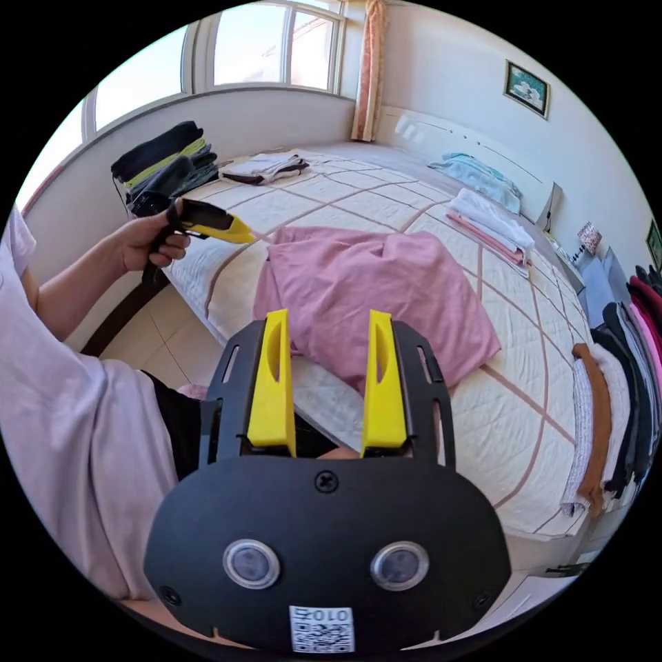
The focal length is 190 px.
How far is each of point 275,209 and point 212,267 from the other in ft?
0.82

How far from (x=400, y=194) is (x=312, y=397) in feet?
2.73

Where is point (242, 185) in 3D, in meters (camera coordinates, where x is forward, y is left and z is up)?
(0.623, 0.385, 0.661)

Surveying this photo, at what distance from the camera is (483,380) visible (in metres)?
0.26

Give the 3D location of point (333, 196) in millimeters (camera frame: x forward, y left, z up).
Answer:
(552, -6, 483)

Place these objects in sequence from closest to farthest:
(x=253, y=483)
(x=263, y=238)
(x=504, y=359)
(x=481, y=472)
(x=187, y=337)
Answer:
1. (x=253, y=483)
2. (x=481, y=472)
3. (x=504, y=359)
4. (x=263, y=238)
5. (x=187, y=337)

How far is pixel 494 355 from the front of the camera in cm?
28.6

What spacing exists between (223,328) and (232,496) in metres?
0.39

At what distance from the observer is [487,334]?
0.893ft

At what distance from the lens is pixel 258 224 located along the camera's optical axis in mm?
416

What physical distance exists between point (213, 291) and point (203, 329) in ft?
3.35

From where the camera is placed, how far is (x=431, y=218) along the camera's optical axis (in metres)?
0.55

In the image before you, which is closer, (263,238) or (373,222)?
(263,238)

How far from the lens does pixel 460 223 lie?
521mm

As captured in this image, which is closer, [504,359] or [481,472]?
[481,472]

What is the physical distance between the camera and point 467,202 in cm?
52.4

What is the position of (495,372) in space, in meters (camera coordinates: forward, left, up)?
(0.269, -0.293, -0.059)

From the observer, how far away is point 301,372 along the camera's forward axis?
0.30 meters

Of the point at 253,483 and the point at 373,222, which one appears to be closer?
the point at 253,483

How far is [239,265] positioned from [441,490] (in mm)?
432

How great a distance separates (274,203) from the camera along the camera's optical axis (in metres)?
0.49

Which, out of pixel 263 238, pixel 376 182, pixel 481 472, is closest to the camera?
pixel 481 472

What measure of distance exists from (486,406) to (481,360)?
76 millimetres
